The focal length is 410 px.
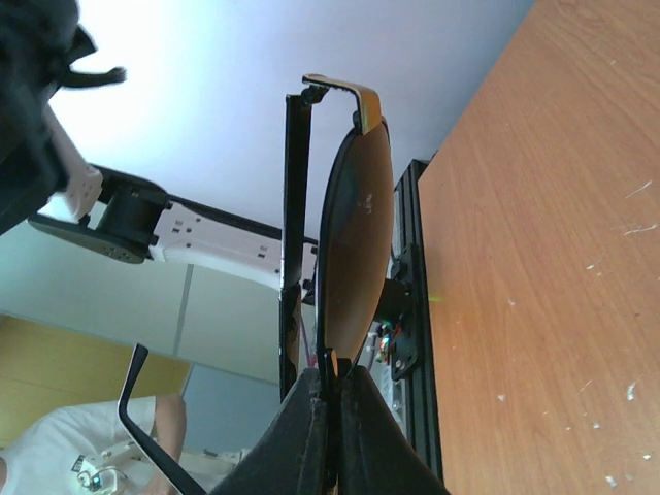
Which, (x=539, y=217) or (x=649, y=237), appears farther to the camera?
(x=539, y=217)

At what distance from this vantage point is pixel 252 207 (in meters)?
0.861

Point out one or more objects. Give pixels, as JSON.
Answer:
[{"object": "sunglasses", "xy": [356, 249]}]

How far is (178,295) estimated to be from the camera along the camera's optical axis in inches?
47.49

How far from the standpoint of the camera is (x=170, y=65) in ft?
2.114

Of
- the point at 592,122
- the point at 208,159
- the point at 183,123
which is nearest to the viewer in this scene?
the point at 592,122

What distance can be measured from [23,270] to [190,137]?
835mm

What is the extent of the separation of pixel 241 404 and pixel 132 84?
1.174m

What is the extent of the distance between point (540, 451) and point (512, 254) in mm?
171

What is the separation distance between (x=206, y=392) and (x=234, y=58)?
121.8 centimetres

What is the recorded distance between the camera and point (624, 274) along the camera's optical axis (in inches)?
10.20

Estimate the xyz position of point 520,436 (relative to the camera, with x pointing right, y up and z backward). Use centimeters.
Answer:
(14.5, -14.5, -30.3)

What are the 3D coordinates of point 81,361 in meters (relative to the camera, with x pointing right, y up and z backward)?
(-0.803, -0.376, -1.295)

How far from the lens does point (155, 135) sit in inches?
29.21

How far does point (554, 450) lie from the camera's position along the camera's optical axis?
27.1cm

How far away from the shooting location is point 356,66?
0.635 meters

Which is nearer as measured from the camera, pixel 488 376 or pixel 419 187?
pixel 488 376

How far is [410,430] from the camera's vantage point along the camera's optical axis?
1.495 ft
